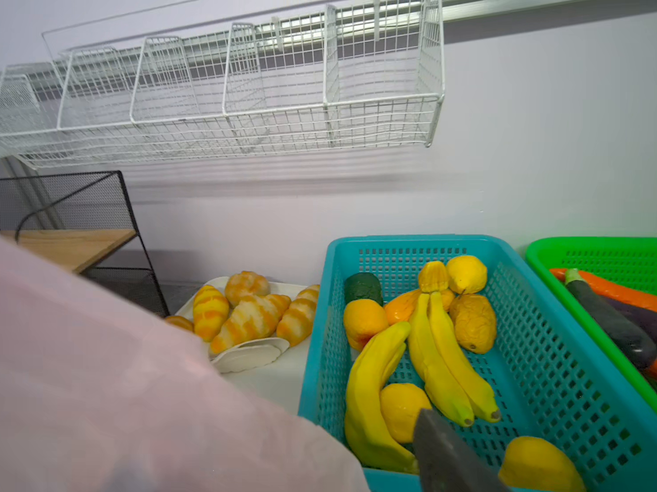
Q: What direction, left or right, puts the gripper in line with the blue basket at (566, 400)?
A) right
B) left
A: A
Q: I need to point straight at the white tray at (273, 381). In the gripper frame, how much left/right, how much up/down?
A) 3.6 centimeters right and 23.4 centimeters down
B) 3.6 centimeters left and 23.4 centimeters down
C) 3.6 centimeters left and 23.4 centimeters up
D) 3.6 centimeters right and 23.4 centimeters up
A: B
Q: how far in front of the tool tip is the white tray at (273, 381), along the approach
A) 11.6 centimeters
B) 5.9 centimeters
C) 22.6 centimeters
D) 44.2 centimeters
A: C
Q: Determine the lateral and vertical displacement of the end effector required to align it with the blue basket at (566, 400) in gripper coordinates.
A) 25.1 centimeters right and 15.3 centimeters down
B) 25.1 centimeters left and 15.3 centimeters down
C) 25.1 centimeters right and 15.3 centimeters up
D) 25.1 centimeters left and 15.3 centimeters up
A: A
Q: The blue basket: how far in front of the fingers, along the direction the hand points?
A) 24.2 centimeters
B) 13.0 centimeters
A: B
